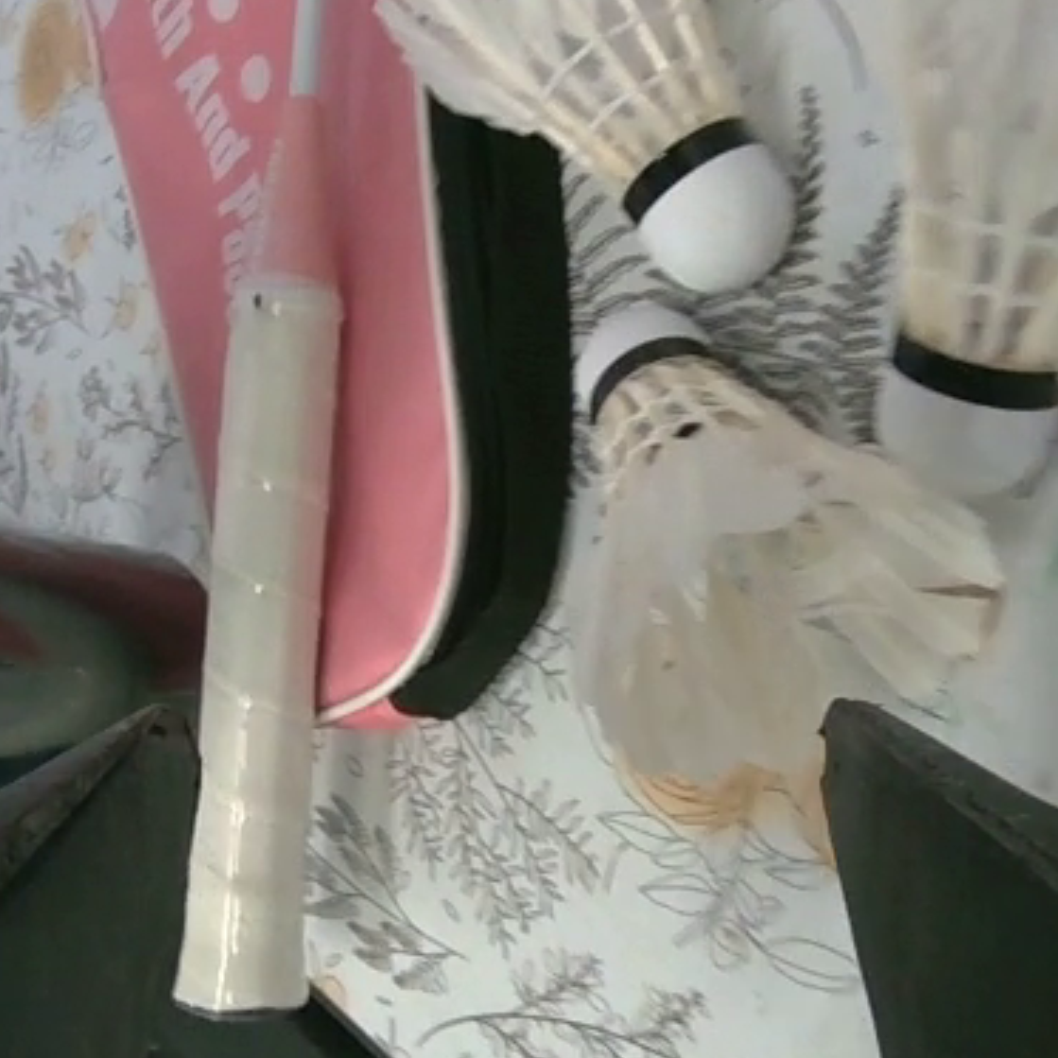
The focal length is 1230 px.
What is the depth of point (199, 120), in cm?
33.8
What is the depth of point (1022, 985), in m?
0.09
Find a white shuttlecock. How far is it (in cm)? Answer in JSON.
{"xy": [540, 4], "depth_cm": 20.6}
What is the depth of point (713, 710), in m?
0.20
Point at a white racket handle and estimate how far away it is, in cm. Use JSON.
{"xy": [239, 968], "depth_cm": 26.9}
